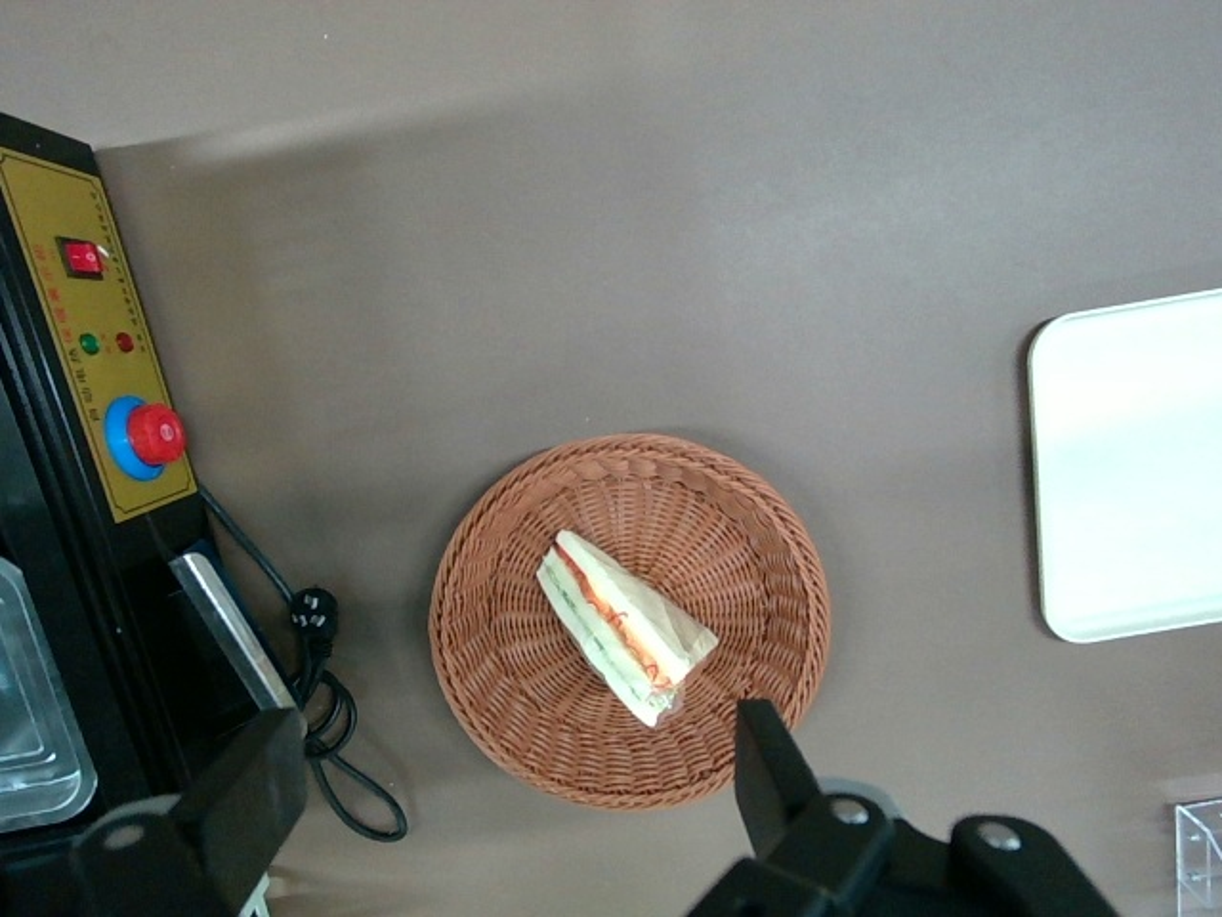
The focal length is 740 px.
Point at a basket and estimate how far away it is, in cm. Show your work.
Position in the image: (764, 572)
Opposite edges: (482, 748), (773, 489)
Apparent span = √((773 − 482)² + (748 − 489)²) = 390 px
True span ≈ 29.0 cm
Depth = focal length × true span / apparent span = 740 × 29.0 / 390 = 55.0 cm
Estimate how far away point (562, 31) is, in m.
0.515
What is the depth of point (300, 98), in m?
0.522
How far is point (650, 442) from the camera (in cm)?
51.3
